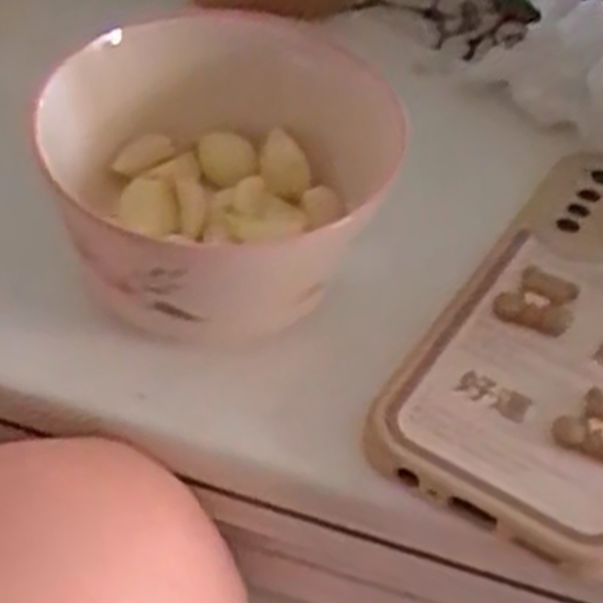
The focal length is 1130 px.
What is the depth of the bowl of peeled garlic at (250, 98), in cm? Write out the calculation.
Edge pixels: (32, 142), (407, 142)
Actual size ≈ 11.9 cm
Apparent size = 407 - 32 = 375 px
Depth = focal length * actual size / apparent size = 1130 * 11.9 / 375 = 35.9 cm
